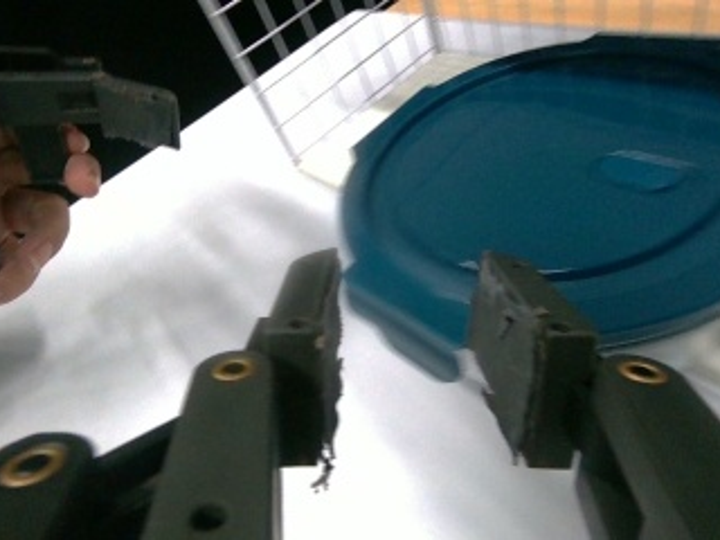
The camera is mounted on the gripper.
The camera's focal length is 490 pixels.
What distance separates the point at (349, 64) from the camera?
A: 46 cm
B: 26 cm
Answer: A
depth of the point at (653, 392)
A: 7 cm
B: 5 cm
Answer: A
Any idea how far the point at (79, 509) is from the point at (131, 388)?
A: 6 cm
B: 25 cm
C: 12 cm
D: 50 cm
Answer: B
